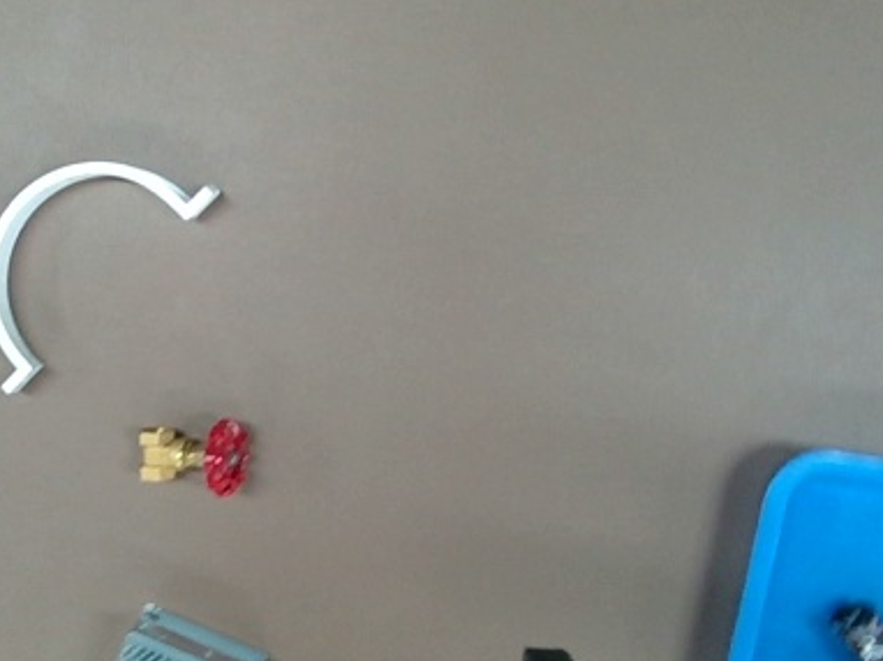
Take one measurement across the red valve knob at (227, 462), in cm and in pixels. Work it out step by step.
Real span ≈ 5.1 cm
Endpoints: (227, 419), (227, 495)
Span in the image = 495 - 419 = 76 px
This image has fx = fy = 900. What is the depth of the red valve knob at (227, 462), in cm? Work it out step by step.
Distance from the camera = focal length × real span / span in the image = 900 × 5.1 / 76 = 60.4 cm
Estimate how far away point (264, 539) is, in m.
0.64
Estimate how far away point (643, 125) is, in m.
0.59
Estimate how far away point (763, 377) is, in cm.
60.4
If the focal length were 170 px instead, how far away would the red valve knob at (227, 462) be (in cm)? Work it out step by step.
Distance from the camera = focal length × real span / span in the image = 170 × 5.1 / 76 = 11.4 cm
